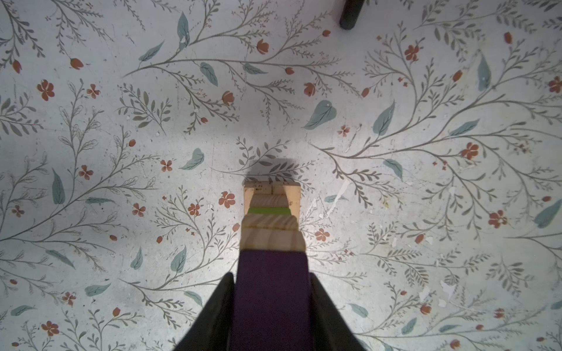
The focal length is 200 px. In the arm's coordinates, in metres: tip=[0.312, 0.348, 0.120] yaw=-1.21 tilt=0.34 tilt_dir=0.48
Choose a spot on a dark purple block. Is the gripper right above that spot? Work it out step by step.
Dark purple block: at (272, 292)
Where the gripper would land: (269, 283)
Offset right in the image ~ 0.002 m
Offset up in the image ~ 0.009 m, ignoring height (the point only appears below the landing spot because of the viewpoint)
Image right, in the arm's axes = (cos(yaw), sin(yaw)) = (cos(-1.21), sin(-1.21)) = (0.353, -0.936)
Image up, in the arm's axes = (-sin(yaw), cos(yaw)) = (0.936, 0.353)
Move = offset right * image right + offset up * image up = 0.002 * (0.353, -0.936) + 0.009 * (0.936, 0.353) = (0.009, 0.001) m
New position = tip + move = (0.312, 0.348) + (0.009, 0.001) = (0.321, 0.349) m
Distance to move = sqrt(0.009**2 + 0.001**2) = 0.009 m
Lined up (within 0.02 m)? 0.009 < 0.02, so yes
